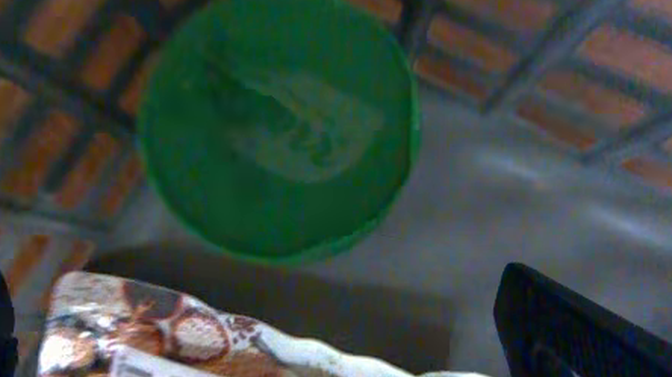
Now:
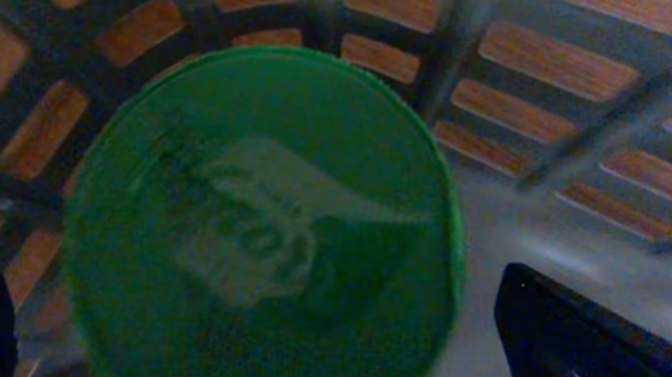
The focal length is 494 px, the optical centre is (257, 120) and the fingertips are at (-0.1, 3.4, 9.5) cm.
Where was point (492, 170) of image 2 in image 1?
[462, 99]
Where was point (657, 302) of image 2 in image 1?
[585, 200]
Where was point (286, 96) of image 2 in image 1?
[301, 21]
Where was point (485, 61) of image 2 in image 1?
[451, 2]
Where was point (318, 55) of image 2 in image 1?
out of view
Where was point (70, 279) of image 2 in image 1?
[149, 150]
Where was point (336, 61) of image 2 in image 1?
[338, 2]
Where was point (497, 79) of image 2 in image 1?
[460, 18]
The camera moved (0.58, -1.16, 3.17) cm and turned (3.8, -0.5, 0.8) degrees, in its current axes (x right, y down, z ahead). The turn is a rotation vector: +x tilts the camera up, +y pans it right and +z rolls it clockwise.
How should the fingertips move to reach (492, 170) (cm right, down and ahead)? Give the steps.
Match in image 1: (462, 99)
Lens distortion: small
Corrected for the turn = (462, 99) rotated by (-3.8, 0.5, -0.8) degrees = (467, 129)
Parallax in y = 129 - 170 = -41 px
Pixels from centre = 129 - 120 = 9 px
Depth = (focal length * move down - pixels from centre * move ahead) / parallax = (494 * (-1.16) - 9 * 3.17) / (-41) = (-573.04 - 28.53) / (-41) = -601.57 / (-41) = 14.7 cm
Right of the camera = (x - centre x) * depth / focal length = (492 - 257) * 14.7 / 494 = 7.0 cm
Down from the camera = (y - centre y) * depth / focal length = (170 - 120) * 14.7 / 494 = 1.5 cm
From the fingertips = (right, down, depth) - fingertips = (7.0, 1.5, 14.7) - (-0.1, 3.4, 9.5) = (7.1, -1.9, 5.2) cm
Between the fingers? no
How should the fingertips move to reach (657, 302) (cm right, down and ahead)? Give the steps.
Match in image 1: (585, 200)
Lens distortion: small
Corrected for the turn = (585, 200) rotated by (-3.8, 0.5, -0.8) degrees = (597, 230)
Parallax in y = 230 - 302 = -72 px
Pixels from centre = 230 - 120 = 110 px
Depth = (focal length * move down - pixels from centre * move ahead) / parallax = (494 * (-1.16) - 110 * 3.17) / (-72) = (-573.04 - 348.7) / (-72) = -921.74 / (-72) = 12.8 cm
Right of the camera ≈ 10.5 cm
Down from the camera ≈ 4.8 cm
From the fingertips = (right, down, depth) - fingertips = (10.5, 4.8, 12.8) - (-0.1, 3.4, 9.5) = (10.6, 1.4, 3.3) cm
Between the fingers? no
